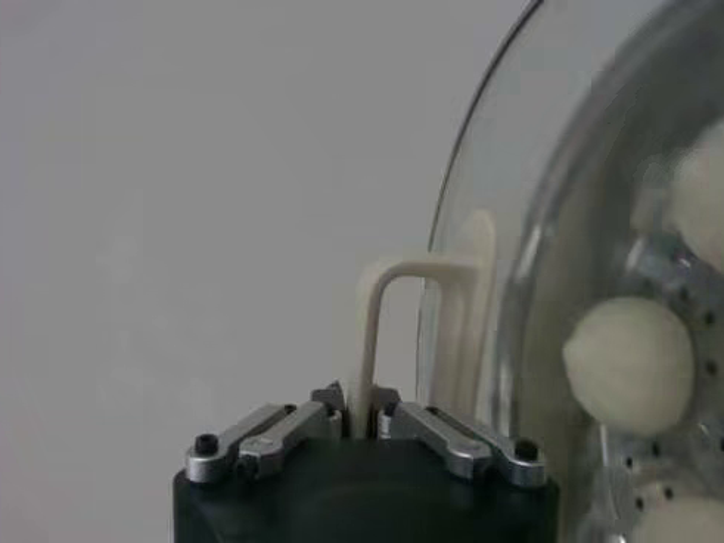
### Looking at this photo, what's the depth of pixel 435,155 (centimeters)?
~48.9 cm.

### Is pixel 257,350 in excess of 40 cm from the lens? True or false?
True.

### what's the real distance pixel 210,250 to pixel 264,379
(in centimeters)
~14.7 cm.

